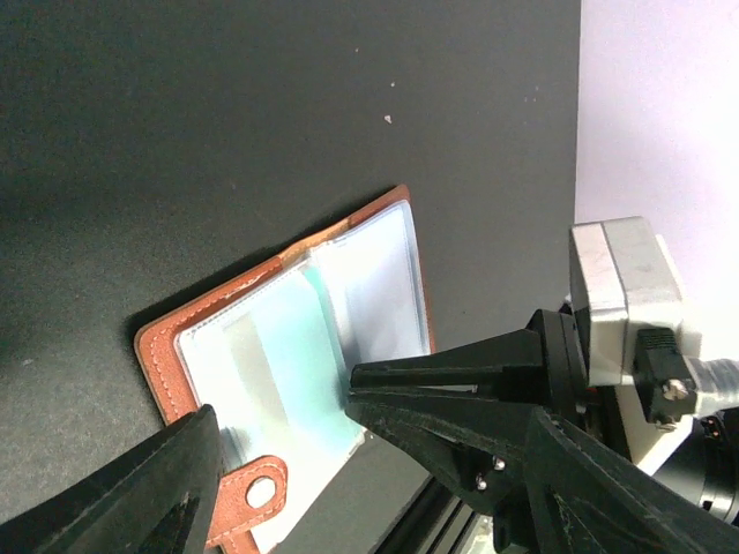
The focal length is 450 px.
Prompt: Is the surface at column 142, row 201 nearer than 5.2 centimetres to the camera or not?
(A) Yes (B) No
Response: B

Prompt: Is the surface at column 662, row 79 nearer than 29 centimetres to the camera or not?
(A) Yes (B) No
Response: B

Prompt: Is the surface at column 561, row 241 nearer than 40 centimetres to the camera or not?
(A) Yes (B) No
Response: B

